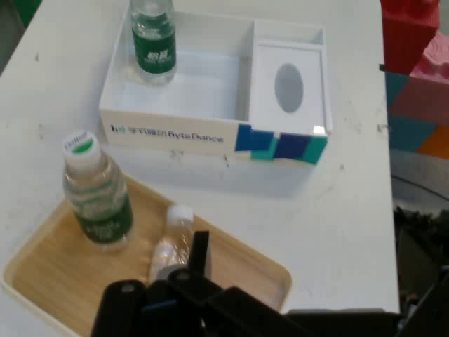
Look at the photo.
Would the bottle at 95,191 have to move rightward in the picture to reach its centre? yes
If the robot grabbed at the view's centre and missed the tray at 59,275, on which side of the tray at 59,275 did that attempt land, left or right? right
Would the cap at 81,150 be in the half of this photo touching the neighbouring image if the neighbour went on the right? no
